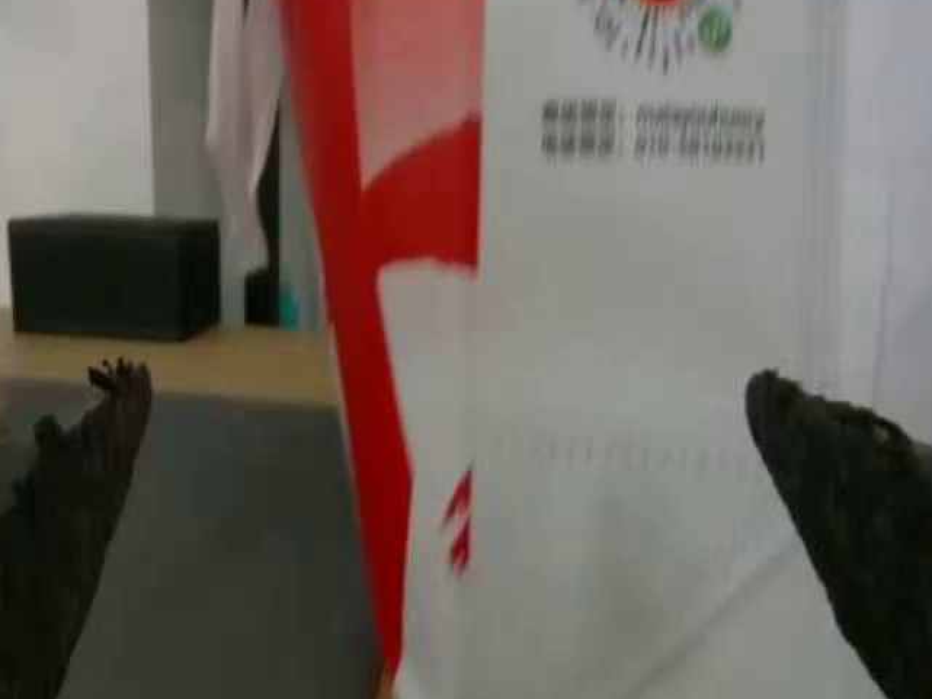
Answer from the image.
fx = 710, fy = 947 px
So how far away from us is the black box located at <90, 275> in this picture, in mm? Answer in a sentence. Along the camera's viewing axis, the black box located at <90, 275> is 766 mm out.
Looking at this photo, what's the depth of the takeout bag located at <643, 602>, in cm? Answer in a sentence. In this image, the depth of the takeout bag located at <643, 602> is roughly 21.5 cm.
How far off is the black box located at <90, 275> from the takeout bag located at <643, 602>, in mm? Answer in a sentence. The 3D distance between the takeout bag located at <643, 602> and the black box located at <90, 275> comes to 695 mm.
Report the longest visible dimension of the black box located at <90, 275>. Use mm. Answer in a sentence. The overall length of the black box located at <90, 275> works out to 225 mm.
